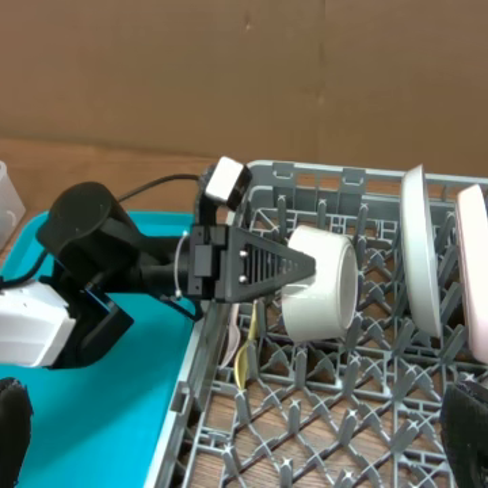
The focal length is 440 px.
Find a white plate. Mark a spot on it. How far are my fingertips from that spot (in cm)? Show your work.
Where the fingertips would meet: pixel (233, 404), depth: about 9.5 cm
White plate: pixel (418, 232), depth: about 39.3 cm
Forward = object depth - fingertip depth = 39.3 - 9.5 = 29.8 cm
Right of the fingertips: about 16.4 cm
Down from the fingertips: about -4.4 cm
Distance = sqrt(forward^2 + right^2 + down^2) = sqrt(29.8^2 + 16.4^2 + (-4.4)^2) = 34.3 cm
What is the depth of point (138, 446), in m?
0.480
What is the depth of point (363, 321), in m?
0.538
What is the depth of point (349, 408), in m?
0.483
